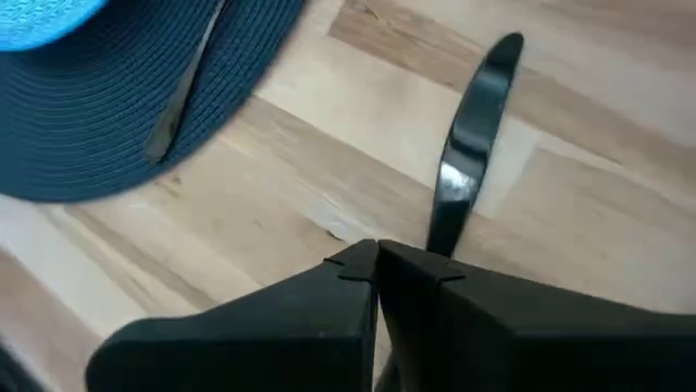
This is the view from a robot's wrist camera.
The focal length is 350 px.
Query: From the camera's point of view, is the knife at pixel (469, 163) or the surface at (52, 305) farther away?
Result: surface at (52, 305)
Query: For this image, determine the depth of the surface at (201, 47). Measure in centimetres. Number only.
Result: 21.8
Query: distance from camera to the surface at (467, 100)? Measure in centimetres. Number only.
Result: 18.6
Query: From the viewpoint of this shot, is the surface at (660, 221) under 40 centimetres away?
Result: Yes.
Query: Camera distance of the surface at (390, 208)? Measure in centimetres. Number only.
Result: 19.7
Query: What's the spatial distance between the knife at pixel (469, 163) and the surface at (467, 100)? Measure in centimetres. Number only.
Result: 3.4
